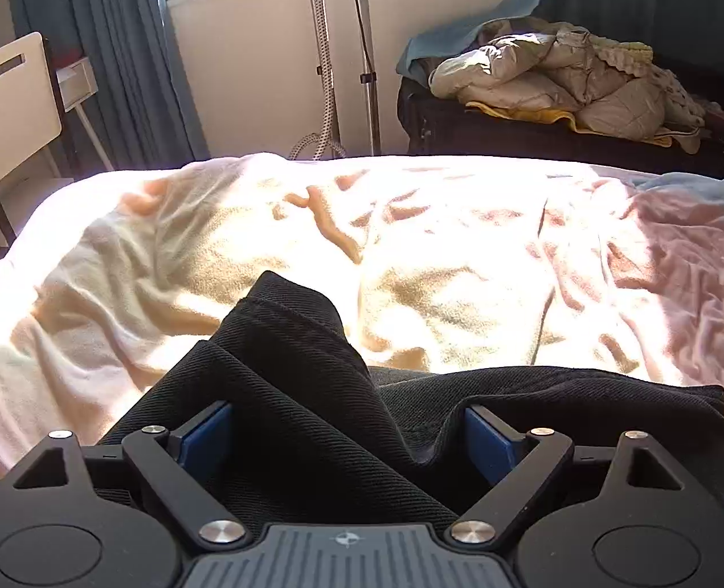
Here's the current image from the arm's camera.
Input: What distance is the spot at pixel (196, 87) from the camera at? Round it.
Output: 1.40 metres.
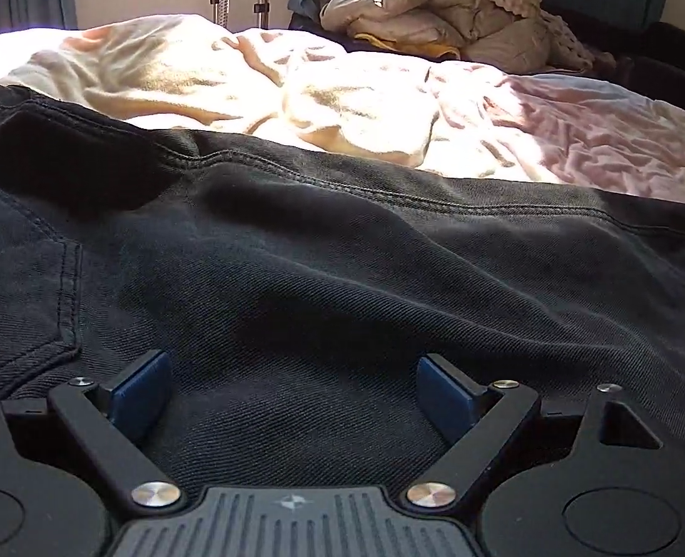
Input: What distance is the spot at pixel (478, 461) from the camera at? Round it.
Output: 0.07 metres.
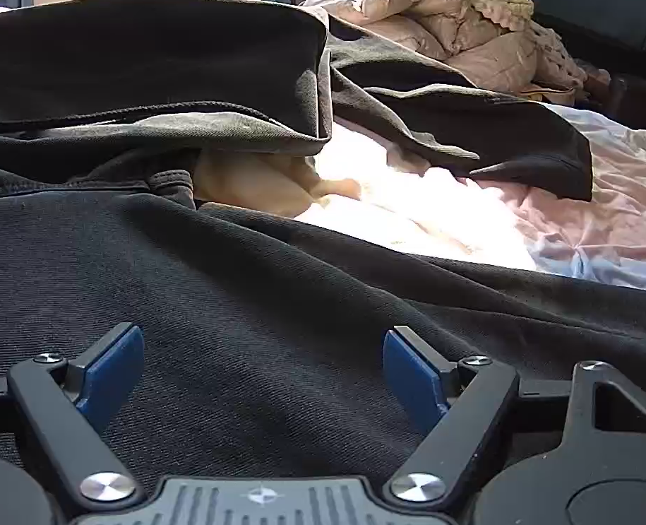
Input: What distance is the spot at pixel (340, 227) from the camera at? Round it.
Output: 0.37 metres.
